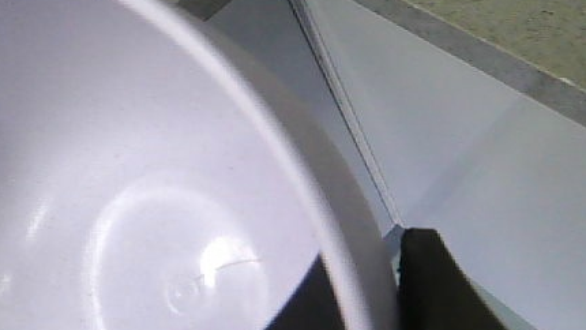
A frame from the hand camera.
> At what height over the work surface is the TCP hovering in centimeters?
around 27.8 cm
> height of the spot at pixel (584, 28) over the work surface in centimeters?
around 0.0 cm
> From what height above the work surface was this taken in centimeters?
around 39.0 cm
